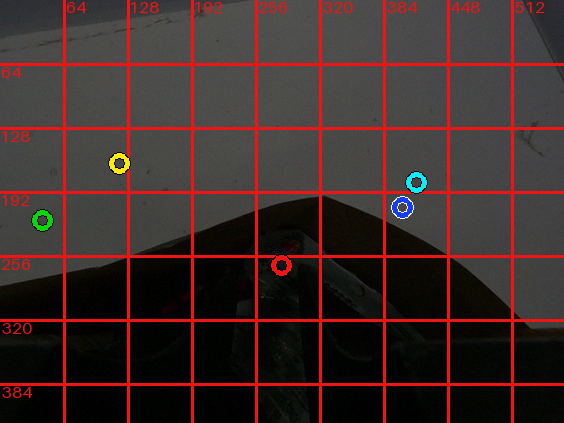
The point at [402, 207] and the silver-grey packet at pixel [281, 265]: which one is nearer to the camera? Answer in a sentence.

I'd say the silver-grey packet at pixel [281, 265].

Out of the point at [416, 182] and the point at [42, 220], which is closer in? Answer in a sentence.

It looks like the point at [42, 220] is nearer.

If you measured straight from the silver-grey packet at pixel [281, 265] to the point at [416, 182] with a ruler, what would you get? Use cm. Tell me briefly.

Approximately 29.4 centimetres.

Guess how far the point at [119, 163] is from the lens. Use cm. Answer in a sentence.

Its depth is about 34.6 centimetres.

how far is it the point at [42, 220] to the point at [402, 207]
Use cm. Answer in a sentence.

The distance is about 36.6 centimetres.

